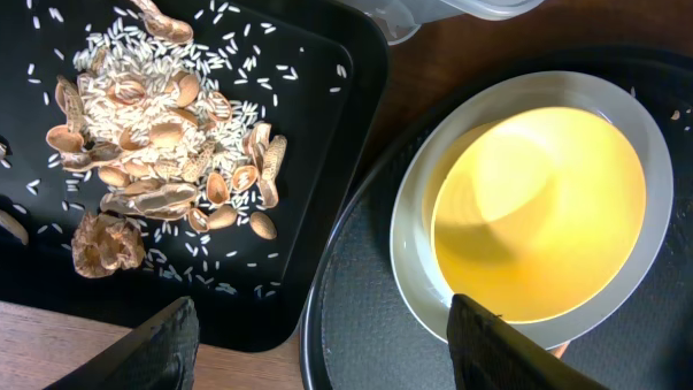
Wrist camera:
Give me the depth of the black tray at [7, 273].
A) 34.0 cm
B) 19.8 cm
B) 19.8 cm
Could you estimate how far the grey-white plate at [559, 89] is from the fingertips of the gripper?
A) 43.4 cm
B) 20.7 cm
B) 20.7 cm
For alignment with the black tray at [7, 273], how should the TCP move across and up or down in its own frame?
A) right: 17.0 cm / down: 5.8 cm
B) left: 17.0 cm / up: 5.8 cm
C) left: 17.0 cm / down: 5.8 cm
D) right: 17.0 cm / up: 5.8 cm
C) left: 17.0 cm / down: 5.8 cm
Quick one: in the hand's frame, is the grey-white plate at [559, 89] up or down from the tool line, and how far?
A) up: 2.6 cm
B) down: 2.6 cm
A) up: 2.6 cm
